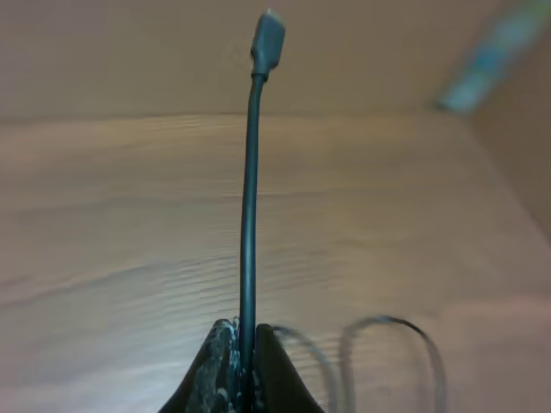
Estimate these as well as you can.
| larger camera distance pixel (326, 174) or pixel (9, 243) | pixel (326, 174) |
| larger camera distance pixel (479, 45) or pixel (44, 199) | pixel (479, 45) |
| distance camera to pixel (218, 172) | 54.9 centimetres |
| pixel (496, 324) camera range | 50.8 centimetres |
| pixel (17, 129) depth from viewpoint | 52.0 centimetres |
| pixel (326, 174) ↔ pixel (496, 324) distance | 30.6 centimetres |
